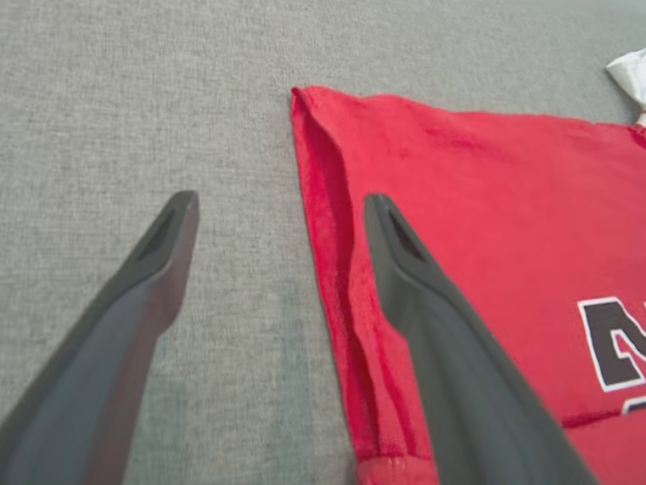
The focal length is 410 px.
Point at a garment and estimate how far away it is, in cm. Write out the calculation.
Position in the image: (598, 228)
Edges: (527, 116), (591, 456)
Span in pixels = √((591 - 527)² + (456 - 116)²) = 346 px
Real span ≈ 17.8 cm
Depth = focal length · real span / span in pixels = 410 · 17.8 / 346 = 21.1 cm
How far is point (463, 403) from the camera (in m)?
0.062
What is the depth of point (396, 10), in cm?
25.8
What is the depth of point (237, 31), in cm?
20.8
